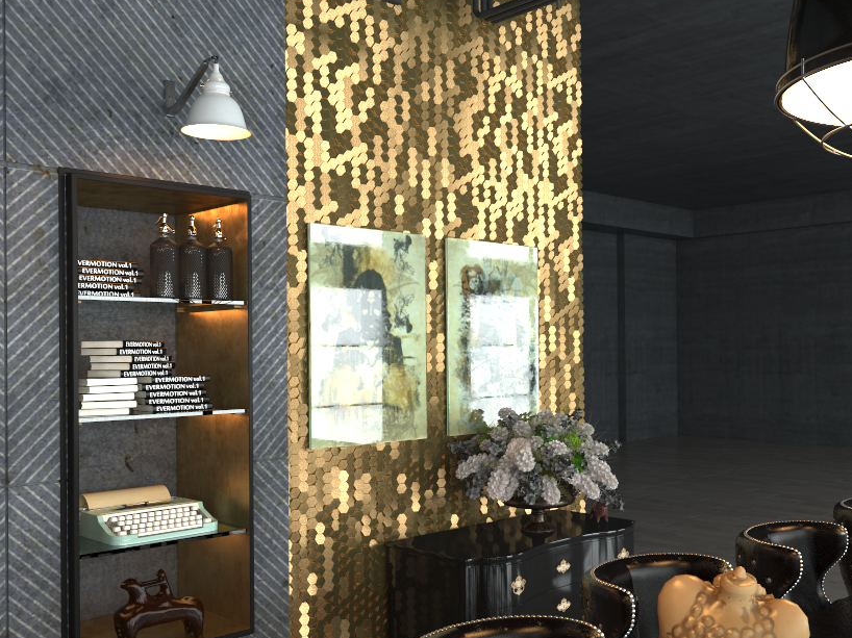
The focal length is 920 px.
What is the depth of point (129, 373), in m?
3.646
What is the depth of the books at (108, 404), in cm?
352.8
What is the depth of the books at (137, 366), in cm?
361.3
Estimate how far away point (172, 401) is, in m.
3.751
